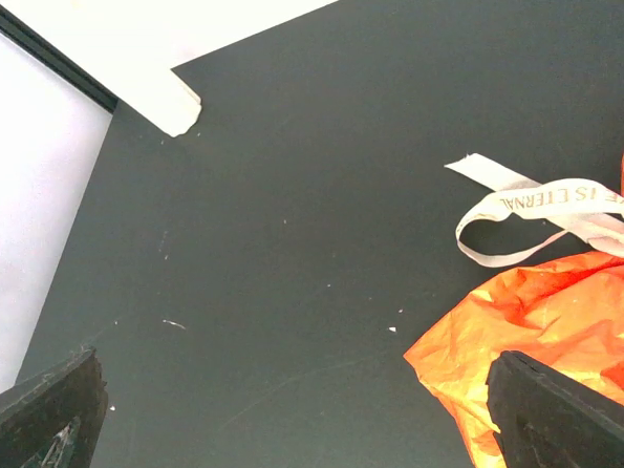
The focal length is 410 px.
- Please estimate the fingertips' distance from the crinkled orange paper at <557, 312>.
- I estimate 22.9 cm.
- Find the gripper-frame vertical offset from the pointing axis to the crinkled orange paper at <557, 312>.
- Shift 8.3 cm down.
